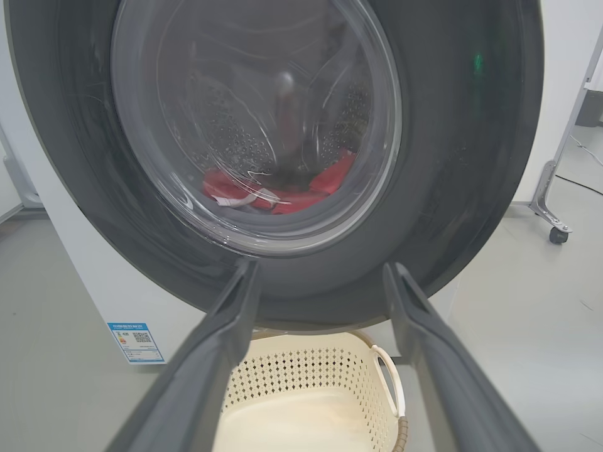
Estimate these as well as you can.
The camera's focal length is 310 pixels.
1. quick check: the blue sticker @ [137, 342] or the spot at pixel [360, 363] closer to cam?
spot at pixel [360, 363]
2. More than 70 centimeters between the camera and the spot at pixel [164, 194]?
nope
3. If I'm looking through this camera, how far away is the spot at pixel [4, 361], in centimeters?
51.4
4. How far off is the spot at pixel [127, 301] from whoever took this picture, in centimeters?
50.7
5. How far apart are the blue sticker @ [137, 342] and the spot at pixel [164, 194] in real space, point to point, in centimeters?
32.9
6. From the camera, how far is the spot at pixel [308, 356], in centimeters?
47.9
